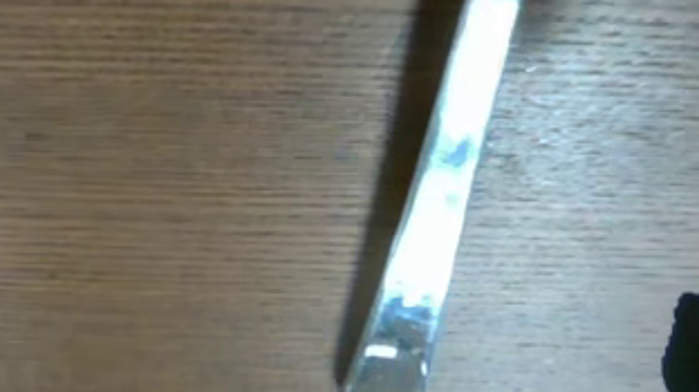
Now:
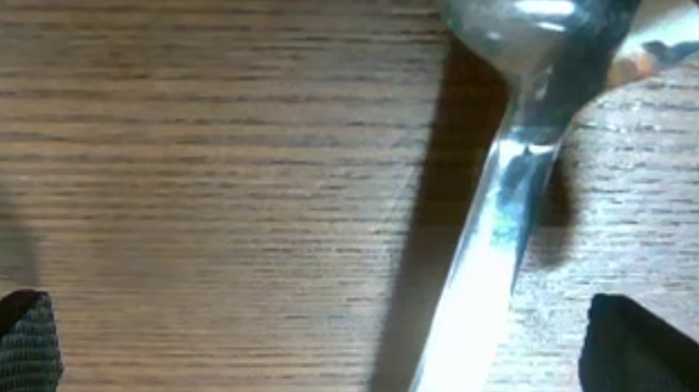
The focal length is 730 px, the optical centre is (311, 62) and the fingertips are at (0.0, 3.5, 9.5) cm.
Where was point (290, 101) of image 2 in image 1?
out of view
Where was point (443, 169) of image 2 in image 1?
[432, 18]
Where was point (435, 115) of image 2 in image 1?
out of view
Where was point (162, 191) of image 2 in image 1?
[191, 36]
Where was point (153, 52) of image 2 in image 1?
out of view
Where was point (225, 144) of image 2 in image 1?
out of view
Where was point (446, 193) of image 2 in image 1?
[434, 41]
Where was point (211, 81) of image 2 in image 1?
out of view
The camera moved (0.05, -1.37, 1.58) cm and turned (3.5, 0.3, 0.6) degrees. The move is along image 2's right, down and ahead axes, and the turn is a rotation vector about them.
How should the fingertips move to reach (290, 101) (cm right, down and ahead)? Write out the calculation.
Match in image 1: out of view, so can't triangulate
Depth by eye ≈ 8.8 cm
Right of the camera = (x − centre x) × depth / focal length = (290 − 311) × 8.8 / 730 = -0.3 cm
Down from the camera = (y − centre y) × depth / focal length = (101 − 62) × 8.8 / 730 = 0.5 cm
From the fingertips = (right, down, depth) − fingertips = (-0.3, 0.5, 8.8) − (0.0, 3.5, 9.5) = (-0.3, -3.0, -0.7) cm
Between the fingers? no
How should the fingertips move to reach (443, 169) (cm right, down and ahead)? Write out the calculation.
Match in image 1: (432, 18)
Lens distortion: small
Corrected for the turn = (432, 18) rotated by (-3.5, -0.3, -0.6) degrees = (428, 61)
Parallax in y = 61 − 169 = -108 px
Pixels from centre = 61 − 62 = -1 px
Depth = (focal length × move down − pixels from centre × move ahead) / parallax = (730 × (-1.37) − (-1) × 1.58) / (-108) = (-1000.1 − (-1.58)) / (-108) = -998.52 / (-108) = 9.2 cm
Right of the camera = (x − centre x) × depth / focal length = (443 − 311) × 9.2 / 730 = 1.7 cm
Down from the camera = (y − centre y) × depth / focal length = (169 − 62) × 9.2 / 730 = 1.3 cm
From the fingertips = (right, down, depth) − fingertips = (1.7, 1.3, 9.2) − (0.0, 3.5, 9.5) = (1.7, -2.2, -0.3) cm
Between the fingers? no
